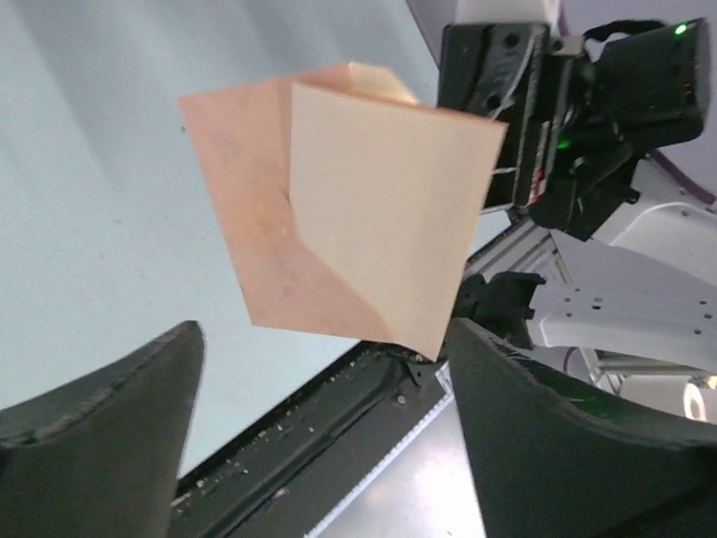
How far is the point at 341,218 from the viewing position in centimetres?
25.6

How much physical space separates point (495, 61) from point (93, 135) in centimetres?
38.0

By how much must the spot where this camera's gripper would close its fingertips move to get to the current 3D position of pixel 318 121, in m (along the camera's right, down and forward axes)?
(-0.009, -0.091, 0.084)

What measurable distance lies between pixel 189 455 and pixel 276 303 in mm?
247

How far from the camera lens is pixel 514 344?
1.866 feet

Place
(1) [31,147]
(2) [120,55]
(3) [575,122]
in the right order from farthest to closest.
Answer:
(2) [120,55] → (1) [31,147] → (3) [575,122]

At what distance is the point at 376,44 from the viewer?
0.697 meters

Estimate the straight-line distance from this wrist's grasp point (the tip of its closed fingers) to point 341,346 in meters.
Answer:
0.434

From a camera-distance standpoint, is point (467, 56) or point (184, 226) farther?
point (184, 226)

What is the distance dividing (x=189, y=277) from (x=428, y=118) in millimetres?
344

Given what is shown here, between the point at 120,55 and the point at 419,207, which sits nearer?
the point at 419,207

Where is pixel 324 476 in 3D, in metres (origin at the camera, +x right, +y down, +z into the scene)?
(-0.038, 0.229, 0.527)

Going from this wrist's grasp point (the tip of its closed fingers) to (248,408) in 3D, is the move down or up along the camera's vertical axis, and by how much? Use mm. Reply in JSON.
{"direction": "down", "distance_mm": 126}

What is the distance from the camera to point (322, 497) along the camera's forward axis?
52.1 cm

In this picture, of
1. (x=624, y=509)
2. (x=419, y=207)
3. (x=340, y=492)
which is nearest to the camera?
(x=624, y=509)

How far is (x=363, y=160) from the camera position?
0.235m

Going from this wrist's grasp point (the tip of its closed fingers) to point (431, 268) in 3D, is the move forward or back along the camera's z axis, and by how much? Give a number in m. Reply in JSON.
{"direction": "forward", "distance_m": 0.106}

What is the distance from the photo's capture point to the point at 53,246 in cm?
41.4

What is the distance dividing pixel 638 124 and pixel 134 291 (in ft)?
1.416

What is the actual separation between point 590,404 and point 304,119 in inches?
7.51

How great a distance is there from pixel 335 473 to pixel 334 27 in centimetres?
57.0

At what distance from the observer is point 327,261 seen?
27.3cm

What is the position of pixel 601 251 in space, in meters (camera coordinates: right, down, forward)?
(0.395, -0.028, 0.812)

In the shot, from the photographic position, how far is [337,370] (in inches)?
22.35

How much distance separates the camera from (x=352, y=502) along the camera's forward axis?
54.3cm

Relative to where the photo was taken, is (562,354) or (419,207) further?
(562,354)

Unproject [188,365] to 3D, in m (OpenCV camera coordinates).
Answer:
(-0.049, 0.028, 0.137)
